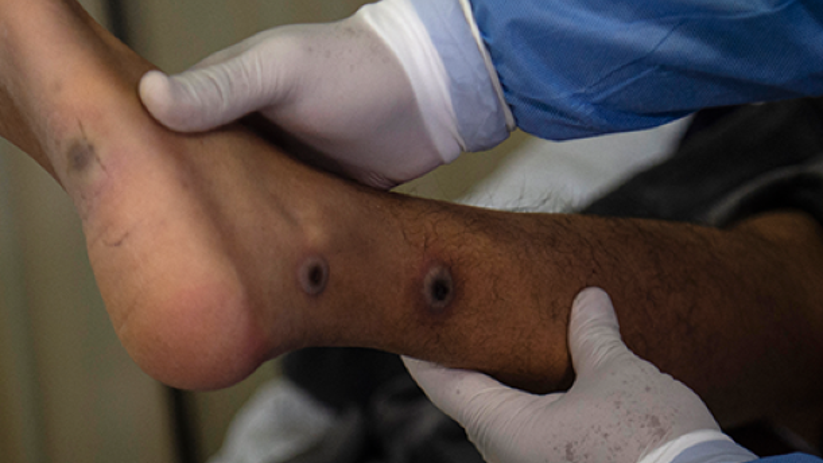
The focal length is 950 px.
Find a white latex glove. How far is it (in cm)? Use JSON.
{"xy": [329, 93], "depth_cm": 44.3}
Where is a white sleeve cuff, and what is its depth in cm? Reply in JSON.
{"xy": [462, 59], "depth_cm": 47.6}
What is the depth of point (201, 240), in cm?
38.1
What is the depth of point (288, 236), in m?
0.418
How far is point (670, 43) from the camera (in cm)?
44.9
